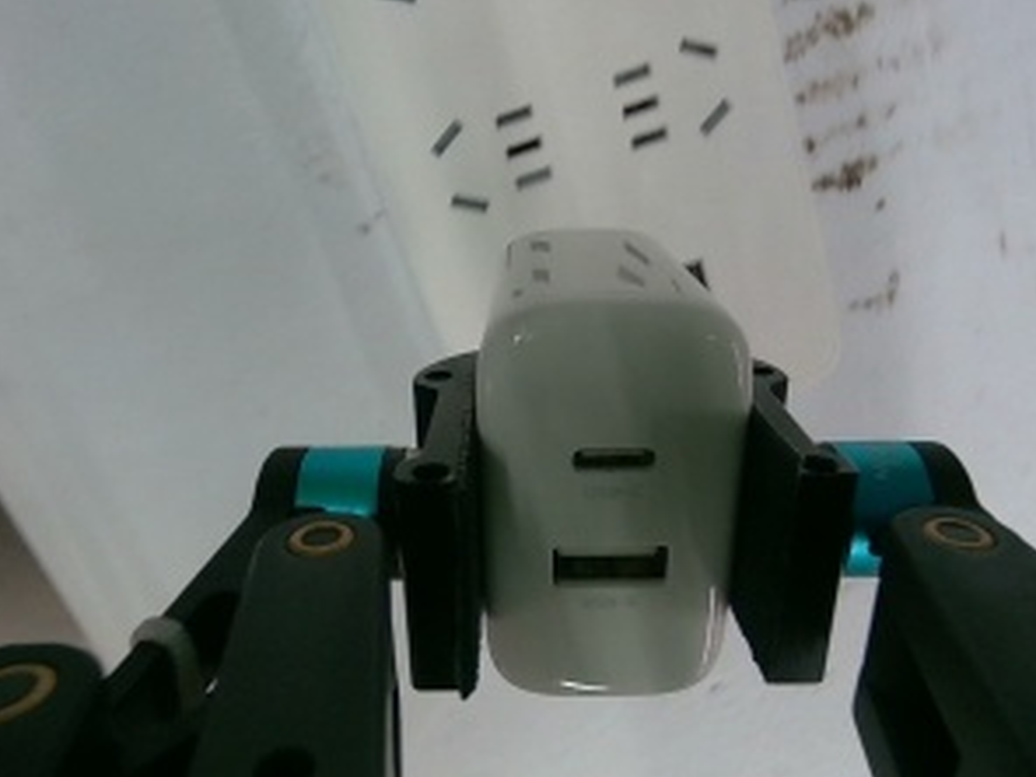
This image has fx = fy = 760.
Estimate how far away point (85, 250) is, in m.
0.186
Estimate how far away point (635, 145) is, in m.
0.157
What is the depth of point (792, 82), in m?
0.181
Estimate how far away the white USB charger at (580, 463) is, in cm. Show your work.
True size ≈ 3.1 cm
Opposite edges: (484, 463), (740, 463)
Size in pixels = 740 − 484 = 256 px
Depth = focal length × true size ÷ size in pixels = 760 × 3.1 ÷ 256 = 9.2 cm
